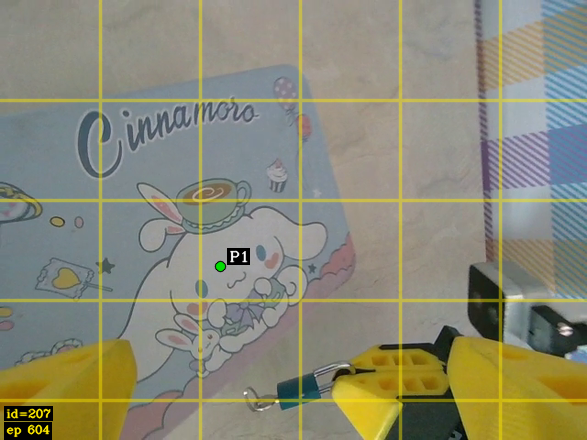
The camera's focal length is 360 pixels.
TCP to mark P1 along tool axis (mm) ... 67
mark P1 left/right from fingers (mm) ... left by 31
